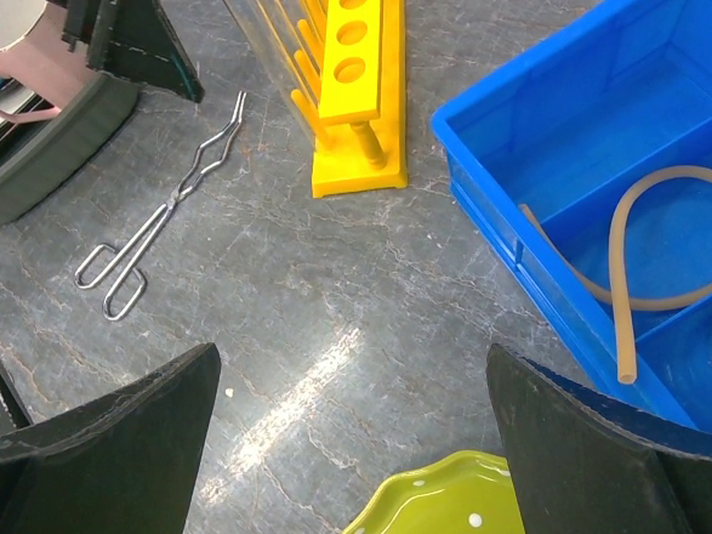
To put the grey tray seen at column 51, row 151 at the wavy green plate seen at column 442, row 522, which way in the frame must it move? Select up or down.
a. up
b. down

b.

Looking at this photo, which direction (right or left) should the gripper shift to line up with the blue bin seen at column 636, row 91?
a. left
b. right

b.

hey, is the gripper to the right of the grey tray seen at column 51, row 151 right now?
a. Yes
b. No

a.

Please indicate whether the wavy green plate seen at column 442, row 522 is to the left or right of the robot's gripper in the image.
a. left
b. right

b.

